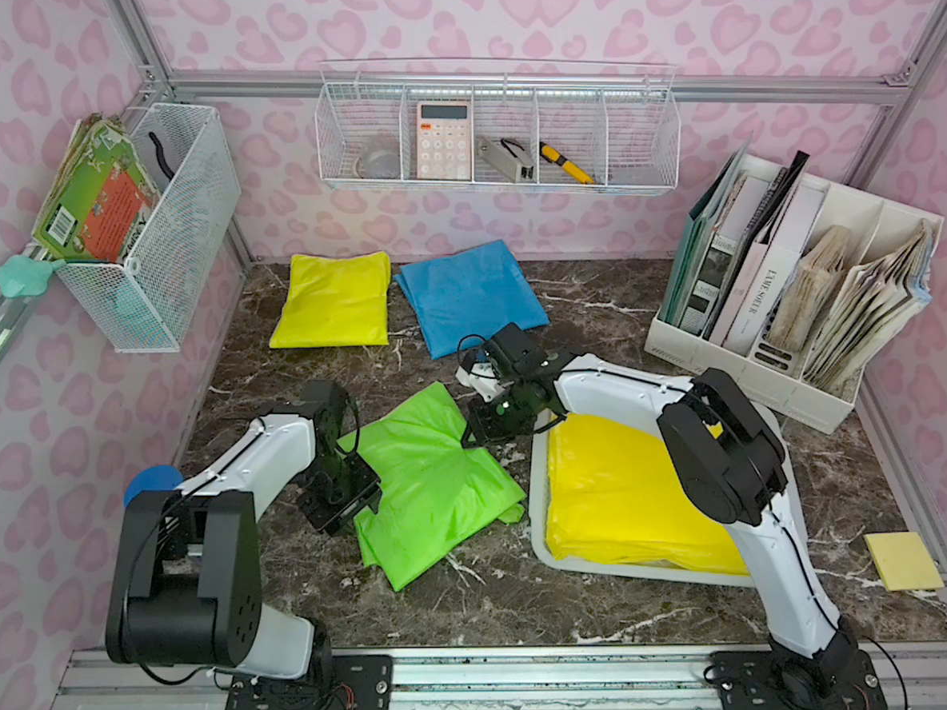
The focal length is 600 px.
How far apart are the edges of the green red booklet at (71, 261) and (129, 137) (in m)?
0.177
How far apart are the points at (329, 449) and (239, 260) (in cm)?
68.9
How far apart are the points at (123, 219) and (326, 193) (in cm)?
41.2
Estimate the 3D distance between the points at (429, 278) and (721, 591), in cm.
72.0
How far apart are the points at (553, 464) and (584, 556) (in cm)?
14.3
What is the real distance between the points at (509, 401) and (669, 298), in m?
0.323
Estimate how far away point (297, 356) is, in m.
1.086
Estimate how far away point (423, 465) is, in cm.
91.8
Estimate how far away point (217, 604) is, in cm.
44.1
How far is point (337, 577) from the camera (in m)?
0.839
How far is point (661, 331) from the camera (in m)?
1.015
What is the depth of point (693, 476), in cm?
58.1
